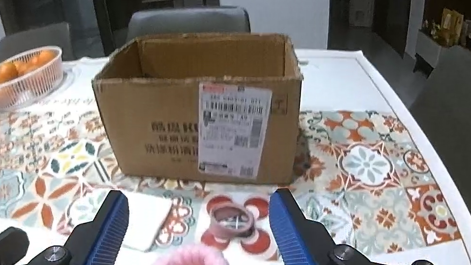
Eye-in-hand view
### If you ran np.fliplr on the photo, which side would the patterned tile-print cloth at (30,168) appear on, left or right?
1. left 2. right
2

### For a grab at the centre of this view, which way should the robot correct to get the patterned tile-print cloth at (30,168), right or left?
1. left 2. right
1

